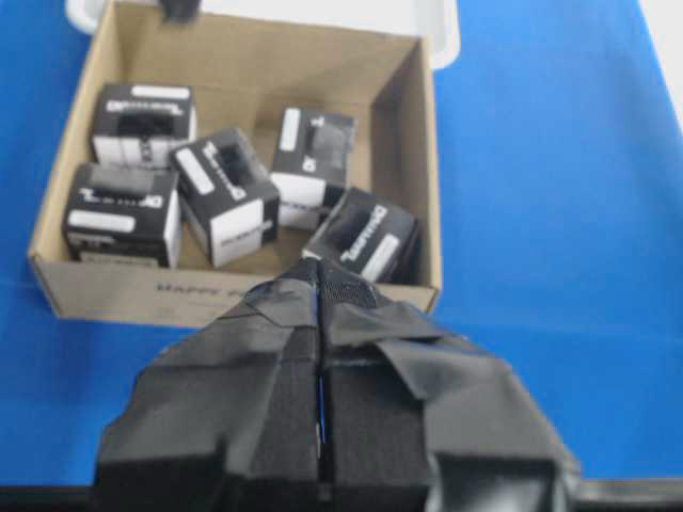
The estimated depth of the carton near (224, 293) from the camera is 14.9 inches.
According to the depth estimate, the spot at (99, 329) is 16.0 inches from the camera.
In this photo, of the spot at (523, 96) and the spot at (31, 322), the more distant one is the spot at (523, 96).
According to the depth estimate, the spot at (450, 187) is 19.7 inches from the camera.
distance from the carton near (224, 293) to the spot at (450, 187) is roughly 8.1 inches
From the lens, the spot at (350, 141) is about 17.1 inches away.
